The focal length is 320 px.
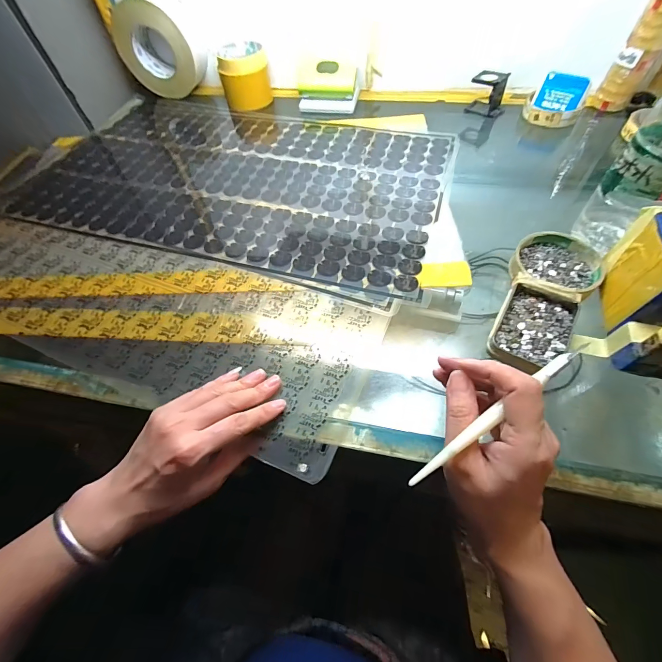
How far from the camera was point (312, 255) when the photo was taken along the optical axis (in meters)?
0.384

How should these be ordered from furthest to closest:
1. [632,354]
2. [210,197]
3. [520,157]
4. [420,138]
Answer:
[520,157] > [420,138] > [210,197] > [632,354]

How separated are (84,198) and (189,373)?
0.359 meters

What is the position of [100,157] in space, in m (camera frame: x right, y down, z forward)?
(-0.378, -0.285, 0.531)

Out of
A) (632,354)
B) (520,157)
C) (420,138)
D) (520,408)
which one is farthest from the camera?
(520,157)

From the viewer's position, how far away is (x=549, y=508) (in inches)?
36.14

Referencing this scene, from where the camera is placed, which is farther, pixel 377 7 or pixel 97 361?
pixel 377 7

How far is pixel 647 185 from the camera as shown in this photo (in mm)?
285

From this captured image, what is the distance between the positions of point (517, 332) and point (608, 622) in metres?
0.937

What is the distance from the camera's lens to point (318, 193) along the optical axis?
44.8 centimetres

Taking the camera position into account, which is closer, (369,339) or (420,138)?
(369,339)

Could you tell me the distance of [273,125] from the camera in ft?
1.833

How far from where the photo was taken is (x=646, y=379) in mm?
458

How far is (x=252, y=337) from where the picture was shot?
327 mm

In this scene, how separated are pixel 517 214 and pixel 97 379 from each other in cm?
76.1

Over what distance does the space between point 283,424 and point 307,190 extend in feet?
1.070

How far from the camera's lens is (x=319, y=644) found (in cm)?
33.1

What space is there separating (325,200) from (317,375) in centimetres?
25.8

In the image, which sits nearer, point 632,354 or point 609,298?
point 632,354

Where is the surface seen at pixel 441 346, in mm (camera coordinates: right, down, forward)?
(105, 14, 308)

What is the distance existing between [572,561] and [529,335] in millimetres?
930

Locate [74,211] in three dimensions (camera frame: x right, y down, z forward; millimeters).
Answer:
(-366, -171, 462)

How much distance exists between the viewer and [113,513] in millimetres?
230
